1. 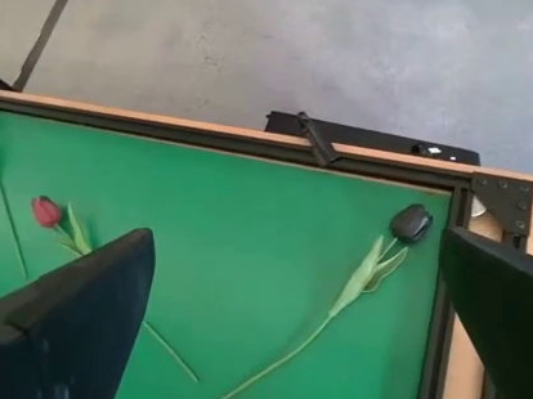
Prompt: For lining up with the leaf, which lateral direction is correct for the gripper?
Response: Right.

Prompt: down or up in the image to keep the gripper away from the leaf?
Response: Up.

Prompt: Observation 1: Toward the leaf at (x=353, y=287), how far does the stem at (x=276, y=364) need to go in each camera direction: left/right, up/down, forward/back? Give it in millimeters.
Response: Right 82 mm, then up 85 mm, then back 5 mm.

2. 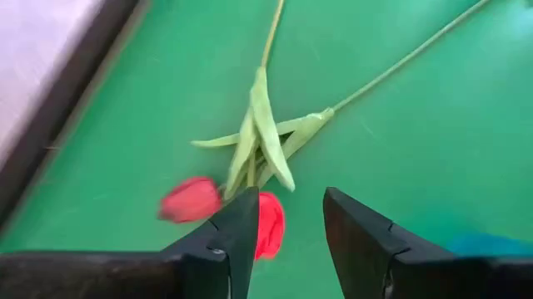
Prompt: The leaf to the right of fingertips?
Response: No.

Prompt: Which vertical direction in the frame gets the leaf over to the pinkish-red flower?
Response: Down.

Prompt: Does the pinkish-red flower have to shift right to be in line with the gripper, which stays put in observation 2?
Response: Yes.

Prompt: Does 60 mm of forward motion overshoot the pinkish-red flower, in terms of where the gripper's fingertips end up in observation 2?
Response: No.

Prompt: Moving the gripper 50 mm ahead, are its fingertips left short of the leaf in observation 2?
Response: Yes.

